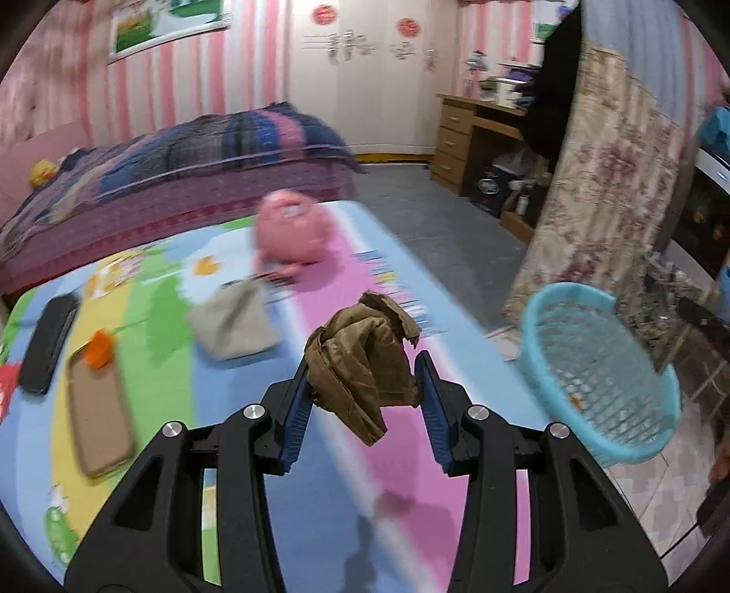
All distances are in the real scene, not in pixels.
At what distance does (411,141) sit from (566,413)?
106.57 inches

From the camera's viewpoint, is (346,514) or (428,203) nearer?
(346,514)

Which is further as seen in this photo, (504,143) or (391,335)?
(504,143)

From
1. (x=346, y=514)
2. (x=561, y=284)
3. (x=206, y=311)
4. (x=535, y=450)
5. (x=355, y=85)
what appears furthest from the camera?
(x=355, y=85)

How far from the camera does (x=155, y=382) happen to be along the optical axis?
0.603 feet

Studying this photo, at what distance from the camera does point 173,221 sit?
846 mm

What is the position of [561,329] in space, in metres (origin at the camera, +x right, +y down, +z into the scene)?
(0.277, 0.055, 0.324)

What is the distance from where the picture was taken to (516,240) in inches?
57.48

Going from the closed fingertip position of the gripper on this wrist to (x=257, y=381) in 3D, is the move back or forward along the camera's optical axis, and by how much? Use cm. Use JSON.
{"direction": "forward", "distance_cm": 7.0}

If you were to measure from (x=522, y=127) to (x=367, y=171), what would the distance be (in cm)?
134.2

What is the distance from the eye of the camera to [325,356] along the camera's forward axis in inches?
3.72

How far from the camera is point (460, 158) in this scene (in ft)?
5.813

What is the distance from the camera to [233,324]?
8.68 inches

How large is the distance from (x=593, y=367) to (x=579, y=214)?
43.8 cm

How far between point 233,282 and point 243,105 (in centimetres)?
279.9

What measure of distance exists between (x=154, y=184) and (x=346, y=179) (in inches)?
28.41

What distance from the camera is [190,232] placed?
344 millimetres

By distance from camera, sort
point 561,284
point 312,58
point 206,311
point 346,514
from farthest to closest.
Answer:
point 312,58
point 561,284
point 206,311
point 346,514

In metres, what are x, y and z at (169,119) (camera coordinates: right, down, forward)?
(-1.896, -1.664, 1.867)

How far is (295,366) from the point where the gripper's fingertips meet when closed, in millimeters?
103

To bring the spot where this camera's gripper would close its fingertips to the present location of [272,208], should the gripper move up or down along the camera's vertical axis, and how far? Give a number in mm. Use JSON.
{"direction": "up", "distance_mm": 119}

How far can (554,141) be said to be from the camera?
93.7cm

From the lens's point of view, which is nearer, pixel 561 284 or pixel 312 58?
pixel 561 284

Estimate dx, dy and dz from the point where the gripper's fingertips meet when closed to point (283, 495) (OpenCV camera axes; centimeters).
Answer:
(-5.1, 9.5, 0.8)

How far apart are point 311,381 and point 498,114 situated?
1.919m

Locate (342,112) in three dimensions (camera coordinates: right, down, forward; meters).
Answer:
(-0.184, -1.489, 2.023)

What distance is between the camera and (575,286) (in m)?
0.294
